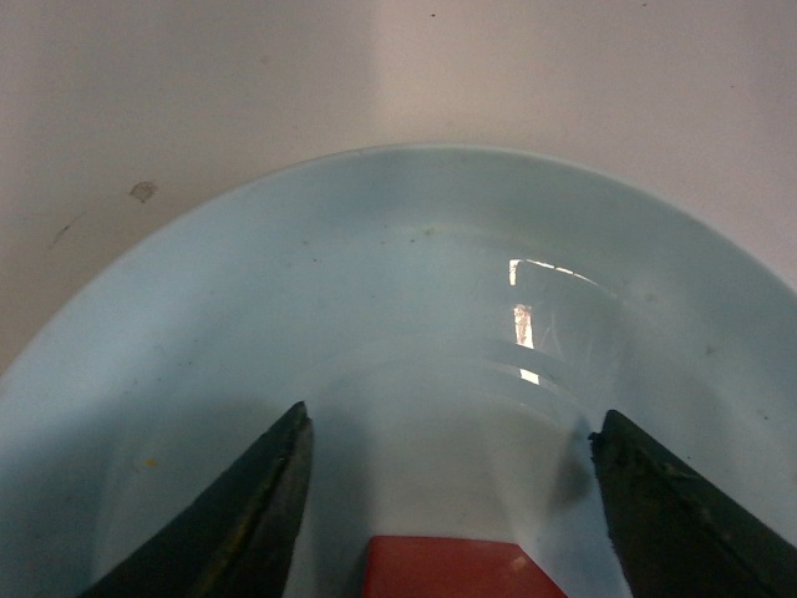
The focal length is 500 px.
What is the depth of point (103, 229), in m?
0.114
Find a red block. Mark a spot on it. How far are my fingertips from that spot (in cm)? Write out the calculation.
Where the fingertips would meet: pixel (449, 421), depth ≈ 10.1 cm
Red block: pixel (455, 567), depth ≈ 9.6 cm
Ahead = object depth − fingertip depth = 9.6 − 10.1 = -0.5 cm
Right of the fingertips ≈ 0.1 cm
Down from the fingertips ≈ 2.7 cm
Total distance = √(ahead² + right² + down²) = √((-0.5)² + 0.1² + 2.7²) = 2.7 cm
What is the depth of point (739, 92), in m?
0.127
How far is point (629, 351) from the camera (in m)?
0.108
